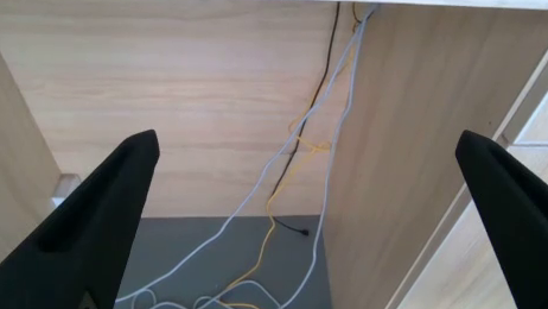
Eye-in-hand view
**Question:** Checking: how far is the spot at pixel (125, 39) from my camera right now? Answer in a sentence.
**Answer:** The distance between the camera and the spot at pixel (125, 39) comes out to 31.4 in.

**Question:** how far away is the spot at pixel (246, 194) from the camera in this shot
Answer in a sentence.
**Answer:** Seen from the camera, the spot at pixel (246, 194) lies at a depth of 45.9 in.

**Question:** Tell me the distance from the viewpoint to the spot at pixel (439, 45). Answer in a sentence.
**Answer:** Measured from the camera, the spot at pixel (439, 45) is 19.6 in away.

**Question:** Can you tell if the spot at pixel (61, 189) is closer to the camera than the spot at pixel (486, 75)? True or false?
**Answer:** false

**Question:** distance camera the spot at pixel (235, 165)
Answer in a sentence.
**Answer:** The distance from the camera to the spot at pixel (235, 165) is 42.4 in.

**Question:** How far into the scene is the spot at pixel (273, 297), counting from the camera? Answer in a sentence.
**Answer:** The camera is separated from the spot at pixel (273, 297) by 42.9 in.

